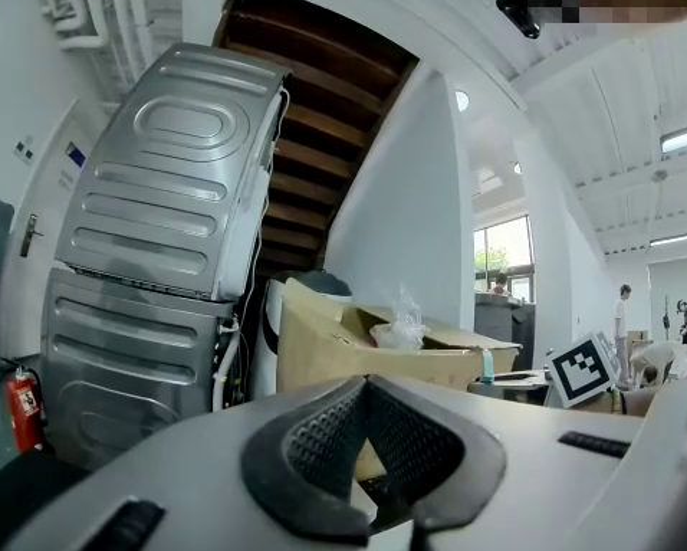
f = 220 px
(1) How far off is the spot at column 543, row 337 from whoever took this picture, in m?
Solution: Close to 1.031 m.
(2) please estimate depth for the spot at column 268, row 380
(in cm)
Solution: The camera is 107.7 cm from the spot at column 268, row 380.
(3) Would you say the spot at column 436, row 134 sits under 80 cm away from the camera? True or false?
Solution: false
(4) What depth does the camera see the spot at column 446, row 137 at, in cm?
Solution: The camera is 96.2 cm from the spot at column 446, row 137.
